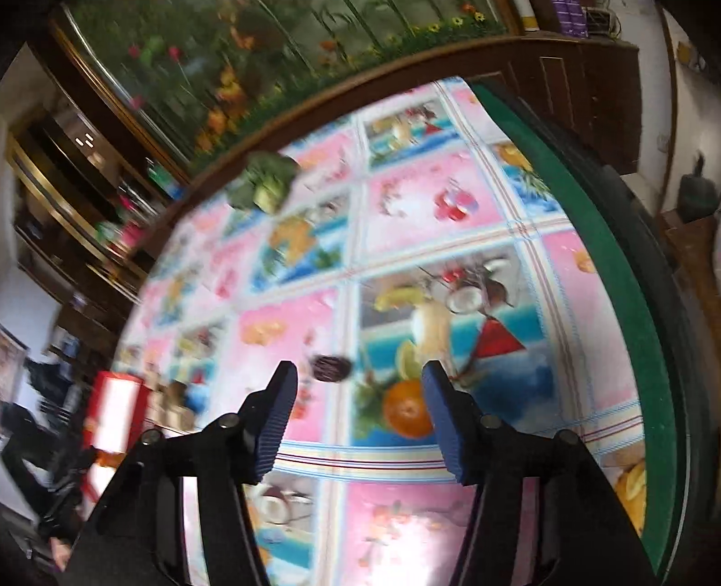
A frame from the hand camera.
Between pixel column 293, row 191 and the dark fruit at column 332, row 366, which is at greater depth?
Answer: Pixel column 293, row 191.
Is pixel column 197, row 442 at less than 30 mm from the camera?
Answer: Nope.
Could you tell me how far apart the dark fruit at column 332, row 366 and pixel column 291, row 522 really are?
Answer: 116 mm.
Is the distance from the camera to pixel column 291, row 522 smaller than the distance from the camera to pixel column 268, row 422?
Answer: Nope.
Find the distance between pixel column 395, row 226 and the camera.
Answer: 244 mm.
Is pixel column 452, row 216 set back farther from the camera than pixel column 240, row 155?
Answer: Nope.
